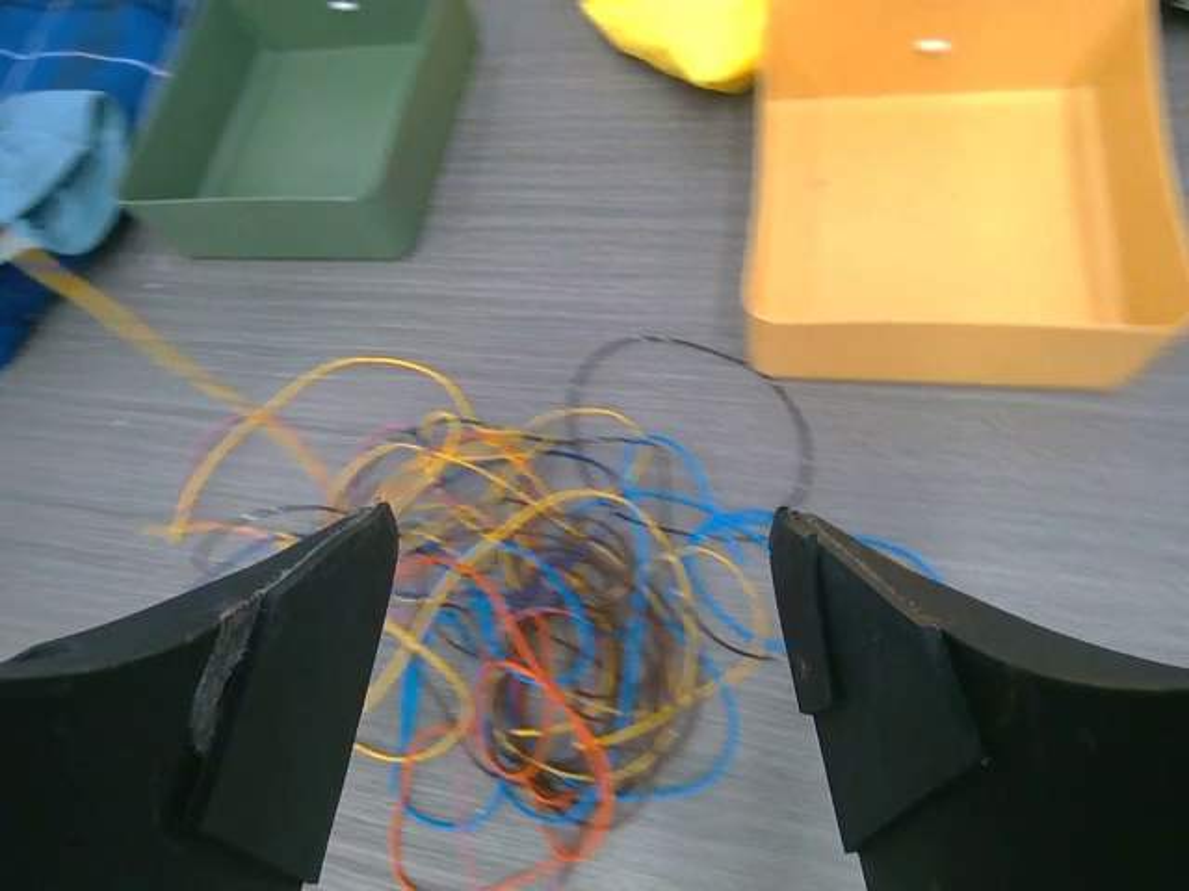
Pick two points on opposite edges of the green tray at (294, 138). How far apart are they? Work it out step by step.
Actual size ≈ 19.4 cm
Edge pixels: (145, 129), (448, 129)
Size in the image = 448 - 145 = 303 px
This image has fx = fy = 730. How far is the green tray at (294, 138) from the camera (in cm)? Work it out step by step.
Distance = focal length * actual size / size in the image = 730 * 19.4 / 303 = 46.7 cm
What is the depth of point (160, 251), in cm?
49.7
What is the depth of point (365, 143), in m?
0.496
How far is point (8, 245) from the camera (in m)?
0.445
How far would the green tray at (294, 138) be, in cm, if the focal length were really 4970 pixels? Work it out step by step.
Distance = focal length * actual size / size in the image = 4970 * 19.4 / 303 = 318.2 cm
